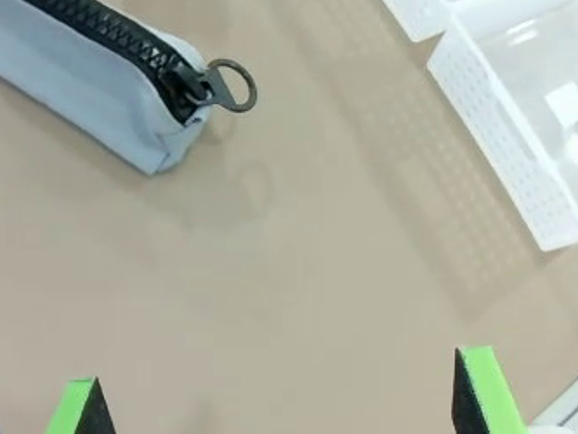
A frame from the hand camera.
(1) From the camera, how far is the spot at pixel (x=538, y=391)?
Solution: The distance between the lens and the spot at pixel (x=538, y=391) is 47.6 cm.
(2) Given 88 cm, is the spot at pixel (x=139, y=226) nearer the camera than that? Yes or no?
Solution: Yes
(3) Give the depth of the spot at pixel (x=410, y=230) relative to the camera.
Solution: In this image, the depth of the spot at pixel (x=410, y=230) is roughly 48.6 cm.
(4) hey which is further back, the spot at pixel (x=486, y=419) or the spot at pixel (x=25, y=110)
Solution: Of the spot at pixel (x=486, y=419) and the spot at pixel (x=25, y=110), the one with the larger depth is the spot at pixel (x=25, y=110).
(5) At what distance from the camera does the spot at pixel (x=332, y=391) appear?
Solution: The photo places the spot at pixel (x=332, y=391) at a depth of 43.3 cm.
